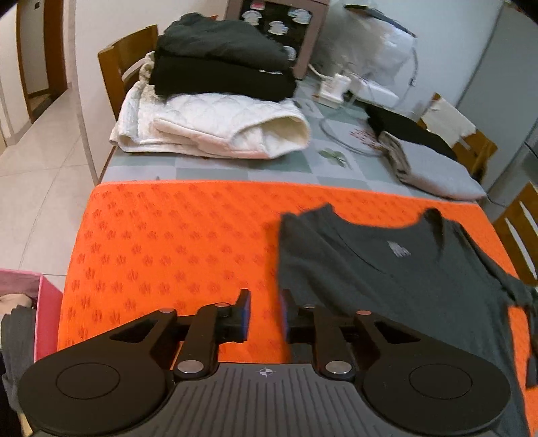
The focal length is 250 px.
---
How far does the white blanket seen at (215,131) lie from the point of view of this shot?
28.5 cm

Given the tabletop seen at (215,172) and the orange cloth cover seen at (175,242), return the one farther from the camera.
The tabletop

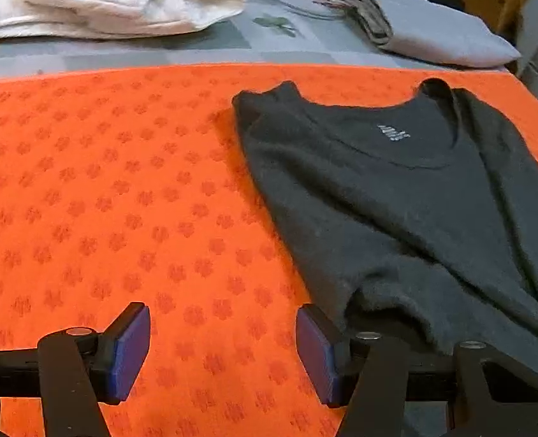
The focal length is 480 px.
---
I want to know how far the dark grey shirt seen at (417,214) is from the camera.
34.4 cm

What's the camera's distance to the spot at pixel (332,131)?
40.0 cm

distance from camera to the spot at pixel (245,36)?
47.4 cm

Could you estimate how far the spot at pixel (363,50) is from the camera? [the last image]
54.6 cm

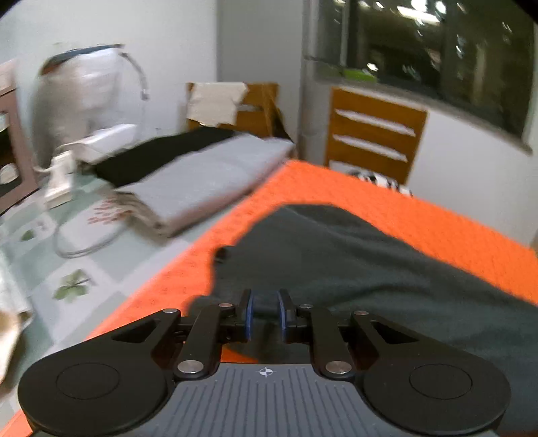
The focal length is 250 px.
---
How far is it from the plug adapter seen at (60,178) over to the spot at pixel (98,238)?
20.2 cm

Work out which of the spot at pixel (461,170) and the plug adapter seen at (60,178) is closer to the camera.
The plug adapter seen at (60,178)

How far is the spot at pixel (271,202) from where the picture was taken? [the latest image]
37.0 cm

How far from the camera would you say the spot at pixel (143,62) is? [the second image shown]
38.8 cm

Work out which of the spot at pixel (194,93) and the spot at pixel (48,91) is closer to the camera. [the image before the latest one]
The spot at pixel (48,91)

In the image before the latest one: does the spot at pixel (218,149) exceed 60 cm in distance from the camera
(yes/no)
No

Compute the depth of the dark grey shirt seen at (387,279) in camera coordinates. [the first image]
26.1 cm

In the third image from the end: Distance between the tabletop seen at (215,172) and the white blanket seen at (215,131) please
5.3 cm

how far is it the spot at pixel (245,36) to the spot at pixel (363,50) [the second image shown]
15.8 cm

